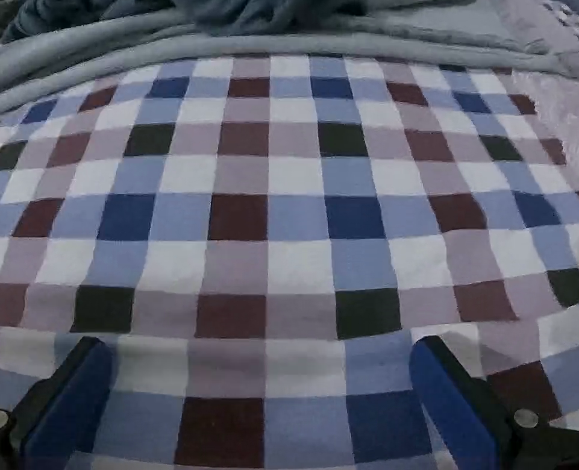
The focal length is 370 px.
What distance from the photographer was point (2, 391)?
3.71 inches

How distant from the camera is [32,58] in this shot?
0.220 metres

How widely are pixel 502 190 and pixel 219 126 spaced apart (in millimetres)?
151

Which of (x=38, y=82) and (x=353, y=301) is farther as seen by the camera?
(x=38, y=82)

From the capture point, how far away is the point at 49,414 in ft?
0.224

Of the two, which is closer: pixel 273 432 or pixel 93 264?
pixel 273 432

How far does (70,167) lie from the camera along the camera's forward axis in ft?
0.554

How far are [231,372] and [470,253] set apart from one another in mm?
107

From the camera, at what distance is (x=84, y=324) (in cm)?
12.1

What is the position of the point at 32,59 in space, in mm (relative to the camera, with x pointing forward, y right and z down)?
(220, -203, -141)

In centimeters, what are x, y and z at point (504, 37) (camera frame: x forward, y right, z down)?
(25.5, 19.4, -17.3)

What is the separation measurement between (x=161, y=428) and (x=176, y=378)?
0.018 meters

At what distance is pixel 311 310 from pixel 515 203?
0.388ft

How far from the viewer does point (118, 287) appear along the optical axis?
132 mm

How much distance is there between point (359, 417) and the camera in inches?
4.10

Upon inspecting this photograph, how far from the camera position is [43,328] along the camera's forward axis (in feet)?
0.387

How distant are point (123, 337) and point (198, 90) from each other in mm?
150

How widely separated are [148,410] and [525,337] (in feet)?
0.446

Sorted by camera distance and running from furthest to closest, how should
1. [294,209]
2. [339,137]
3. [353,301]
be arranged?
[339,137]
[294,209]
[353,301]

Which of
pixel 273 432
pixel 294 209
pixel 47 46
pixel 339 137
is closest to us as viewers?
pixel 273 432

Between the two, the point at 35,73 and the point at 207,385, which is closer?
the point at 207,385

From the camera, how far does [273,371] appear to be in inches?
4.51

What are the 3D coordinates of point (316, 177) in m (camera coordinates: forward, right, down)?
(0.169, 0.013, -0.026)
